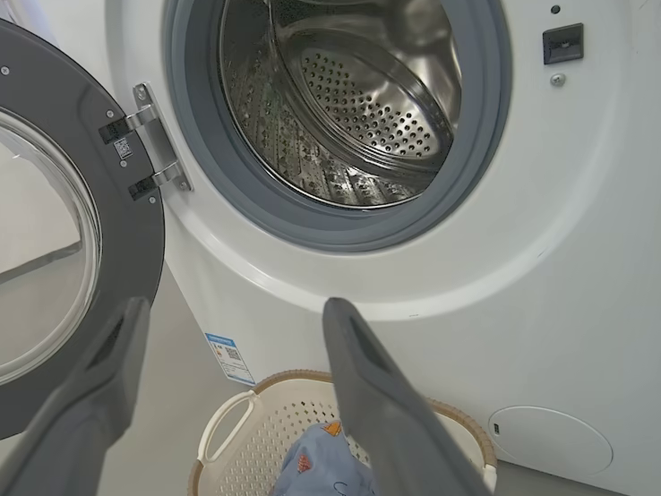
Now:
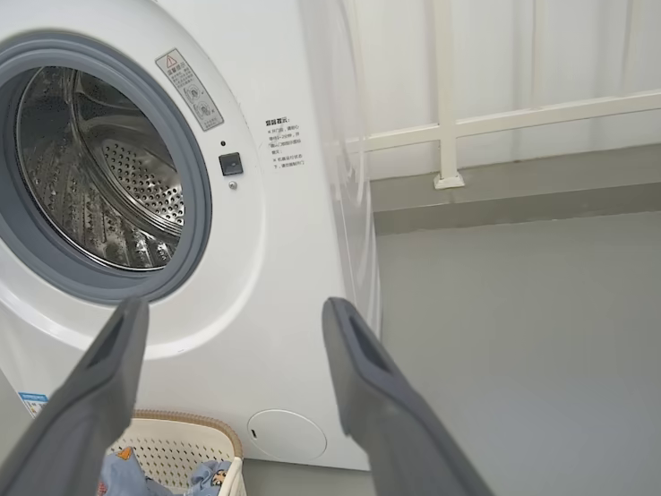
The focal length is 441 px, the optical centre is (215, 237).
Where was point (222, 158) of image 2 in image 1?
[549, 34]
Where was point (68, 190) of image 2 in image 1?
[261, 112]
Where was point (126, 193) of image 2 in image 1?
[324, 116]
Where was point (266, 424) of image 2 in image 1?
[518, 422]
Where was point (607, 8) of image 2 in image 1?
out of view
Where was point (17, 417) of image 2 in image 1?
[200, 354]
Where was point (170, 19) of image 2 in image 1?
out of view
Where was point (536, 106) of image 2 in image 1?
out of view
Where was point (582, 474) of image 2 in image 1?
out of view
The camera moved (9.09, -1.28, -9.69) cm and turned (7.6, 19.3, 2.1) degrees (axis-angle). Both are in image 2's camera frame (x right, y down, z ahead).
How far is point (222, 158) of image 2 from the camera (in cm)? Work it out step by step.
In image 1: (549, 34)
Lens distortion: too large to triangulate
Estimated depth ~ 41.6 cm
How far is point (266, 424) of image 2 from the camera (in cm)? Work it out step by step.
In image 1: (518, 422)
Lens distortion: too large to triangulate
Estimated depth ~ 56.6 cm
